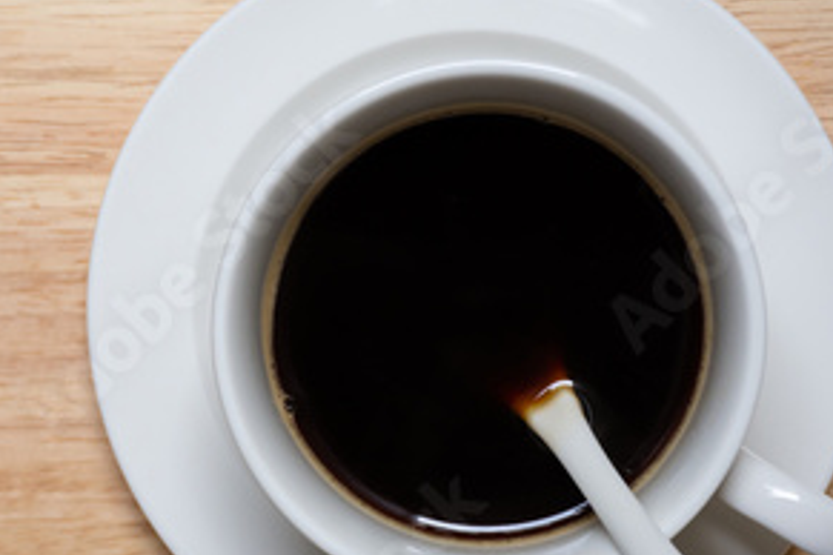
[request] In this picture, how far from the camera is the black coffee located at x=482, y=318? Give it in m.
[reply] 0.354 m.
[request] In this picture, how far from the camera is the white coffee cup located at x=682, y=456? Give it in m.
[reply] 0.327 m.
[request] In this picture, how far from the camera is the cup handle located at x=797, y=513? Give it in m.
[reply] 0.317 m.
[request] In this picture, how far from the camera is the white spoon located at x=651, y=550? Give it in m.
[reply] 0.316 m.
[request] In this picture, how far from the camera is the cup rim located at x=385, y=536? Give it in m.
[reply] 0.332 m.
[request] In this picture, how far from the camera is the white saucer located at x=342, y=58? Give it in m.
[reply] 0.353 m.
